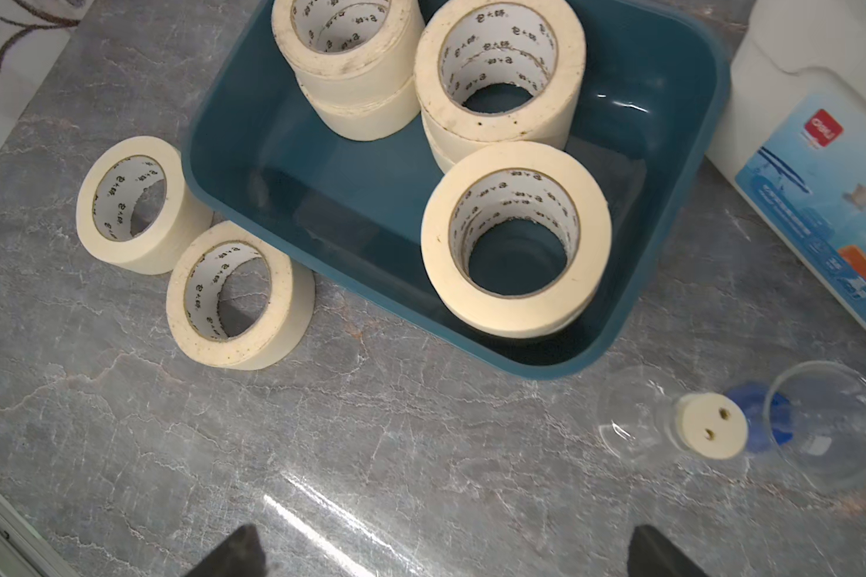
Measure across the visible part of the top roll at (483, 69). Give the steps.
True size ≈ 11.2 cm
Opposite edges: (415, 78), (585, 56)
Size in the image = √((585 − 415)² + (78 − 56)²) = 171 px
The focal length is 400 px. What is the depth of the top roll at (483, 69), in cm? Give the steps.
Distance = focal length × true size ÷ size in the image = 400 × 11.2 ÷ 171 = 26.2 cm
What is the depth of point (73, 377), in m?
0.386
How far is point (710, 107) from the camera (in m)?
0.243
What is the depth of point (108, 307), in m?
0.394
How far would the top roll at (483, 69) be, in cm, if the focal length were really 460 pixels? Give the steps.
Distance = focal length × true size ÷ size in the image = 460 × 11.2 ÷ 171 = 30.1 cm
